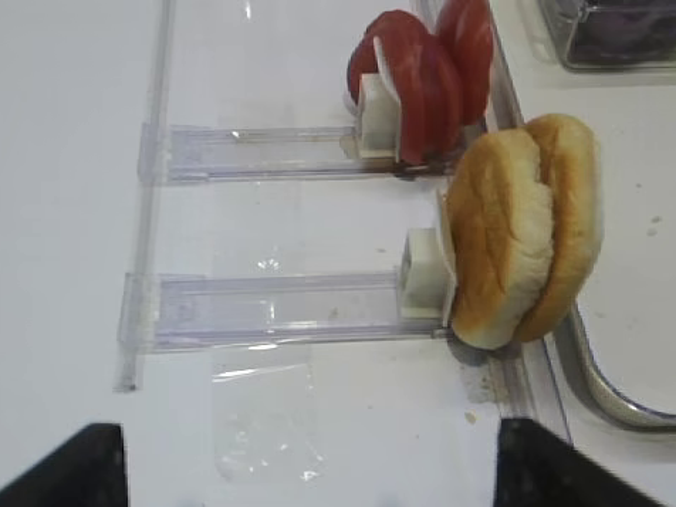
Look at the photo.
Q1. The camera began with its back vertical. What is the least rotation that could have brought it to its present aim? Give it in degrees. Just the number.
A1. 52

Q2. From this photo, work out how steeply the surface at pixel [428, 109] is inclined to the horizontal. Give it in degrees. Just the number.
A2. 57

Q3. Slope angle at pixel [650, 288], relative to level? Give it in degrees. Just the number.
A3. 1

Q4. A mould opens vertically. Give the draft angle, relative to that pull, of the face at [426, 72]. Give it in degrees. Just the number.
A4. 63

